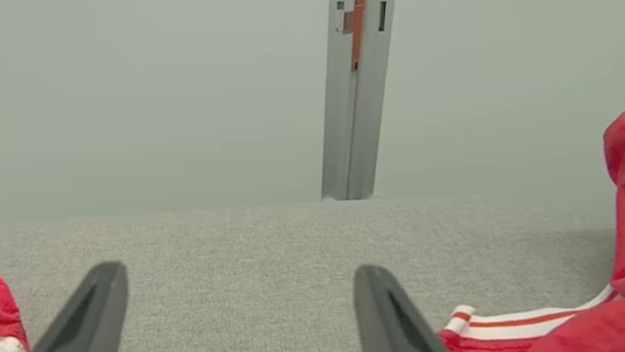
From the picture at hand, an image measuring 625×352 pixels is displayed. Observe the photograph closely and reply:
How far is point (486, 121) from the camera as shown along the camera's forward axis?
2.745ft

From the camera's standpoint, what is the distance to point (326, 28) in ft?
2.463

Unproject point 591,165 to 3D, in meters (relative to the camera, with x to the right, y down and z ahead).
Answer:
(0.397, -0.011, 0.892)

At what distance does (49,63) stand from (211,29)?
209mm

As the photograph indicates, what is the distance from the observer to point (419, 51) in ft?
2.567

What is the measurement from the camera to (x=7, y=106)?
0.696 m

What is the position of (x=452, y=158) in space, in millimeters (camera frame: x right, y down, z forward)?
(194, -21, 849)

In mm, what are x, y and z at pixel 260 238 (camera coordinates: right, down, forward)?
(-39, 48, 430)

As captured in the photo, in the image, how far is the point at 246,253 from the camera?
402 mm

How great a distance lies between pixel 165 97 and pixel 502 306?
0.522 meters

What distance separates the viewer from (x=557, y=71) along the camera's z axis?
831 millimetres

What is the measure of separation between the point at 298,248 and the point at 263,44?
39.4 cm

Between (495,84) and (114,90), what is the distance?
504 millimetres

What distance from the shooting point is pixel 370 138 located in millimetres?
815

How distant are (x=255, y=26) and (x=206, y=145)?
165 mm

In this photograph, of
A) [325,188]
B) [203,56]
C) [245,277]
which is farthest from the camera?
[325,188]

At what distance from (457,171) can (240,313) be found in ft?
1.919

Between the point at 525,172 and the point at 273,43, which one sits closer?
the point at 273,43

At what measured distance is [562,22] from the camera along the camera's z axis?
0.807 metres

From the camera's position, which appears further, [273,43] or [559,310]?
[273,43]

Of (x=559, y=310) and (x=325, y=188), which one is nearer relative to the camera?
(x=559, y=310)

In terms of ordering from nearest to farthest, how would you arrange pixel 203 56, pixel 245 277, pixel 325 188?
pixel 245 277 → pixel 203 56 → pixel 325 188

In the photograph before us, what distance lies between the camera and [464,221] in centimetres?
46.8
